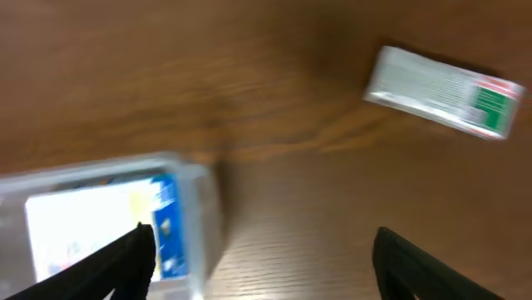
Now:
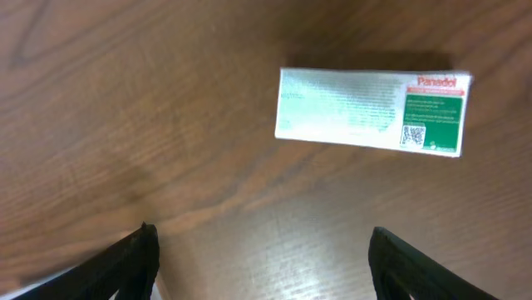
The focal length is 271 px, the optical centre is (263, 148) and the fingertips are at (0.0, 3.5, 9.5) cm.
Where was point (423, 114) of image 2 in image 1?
[482, 101]
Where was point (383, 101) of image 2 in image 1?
[457, 85]
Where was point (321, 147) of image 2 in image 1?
[393, 114]
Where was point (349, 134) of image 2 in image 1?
[428, 103]
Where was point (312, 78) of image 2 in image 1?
[410, 58]
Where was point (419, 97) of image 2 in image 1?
[482, 89]
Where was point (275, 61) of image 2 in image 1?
[375, 43]
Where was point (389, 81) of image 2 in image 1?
[464, 73]
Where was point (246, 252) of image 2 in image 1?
[313, 187]
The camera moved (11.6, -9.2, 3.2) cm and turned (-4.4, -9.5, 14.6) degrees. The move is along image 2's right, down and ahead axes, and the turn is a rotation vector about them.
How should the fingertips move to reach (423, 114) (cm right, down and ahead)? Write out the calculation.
In image 1: (482, 101)
Lens distortion: small
Without the rotation = (482, 101) rotated by (4.4, 9.5, -14.6) degrees = (549, -2)
Disparity in x = 549 − 423 = 126 px
Pixels from centre = 549 − 263 = 286 px
Depth = (focal length × move right − pixels from centre × move ahead) ÷ disparity = (271 × 11.6 − 286 × 3.2) ÷ 126 = (3143.6 − 915.2) ÷ 126 = 2228.4 ÷ 126 = 17.7 cm
Right of the camera = (x − centre x) × depth ÷ focal length = (423 − 263) × 17.7 ÷ 271 = 10.5 cm
Down from the camera = (y − centre y) × depth ÷ focal length = (114 − 148) × 17.7 ÷ 271 = -2.2 cm
From the fingertips = (right, down, depth) − fingertips = (10.5, -2.2, 17.7) − (0.0, 3.5, 9.5) = (10.5, -5.7, 8.2) cm
Would the fingertips close on that exact spot? no
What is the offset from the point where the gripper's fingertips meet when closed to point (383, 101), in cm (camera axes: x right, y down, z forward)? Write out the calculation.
In image 1: (457, 85)
Lens distortion: small
Without the rotation = (457, 85) rotated by (4.4, 9.5, -14.6) degrees = (511, -11)
Disparity in x = 511 − 383 = 128 px
Pixels from centre = 511 − 263 = 248 px
Depth = (focal length × move right − pixels from centre × move ahead) ÷ disparity = (271 × 11.6 − 248 × 3.2) ÷ 128 = (3143.6 − 793.6) ÷ 128 = 2350 ÷ 128 = 18.4 cm
Right of the camera = (x − centre x) × depth ÷ focal length = (383 − 263) × 18.4 ÷ 271 = 8.1 cm
Down from the camera = (y − centre y) × depth ÷ focal length = (101 − 148) × 18.4 ÷ 271 = -3.2 cm
From the fingertips = (right, down, depth) − fingertips = (8.1, -3.2, 18.4) − (0.0, 3.5, 9.5) = (8.1, -6.7, 8.9) cm
Would the fingertips close on that exact spot? no
